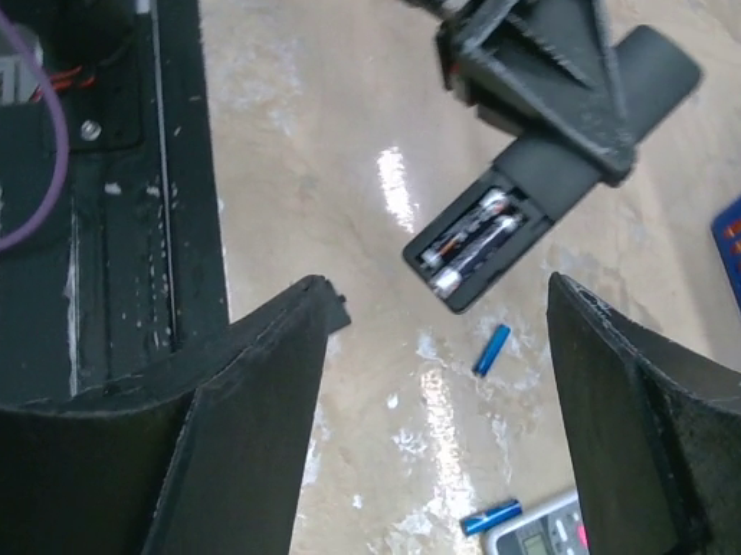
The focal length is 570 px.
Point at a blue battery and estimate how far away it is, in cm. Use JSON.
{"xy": [485, 519], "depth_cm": 39.0}
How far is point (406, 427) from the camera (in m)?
0.410
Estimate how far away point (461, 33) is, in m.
0.227
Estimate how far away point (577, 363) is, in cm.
11.4
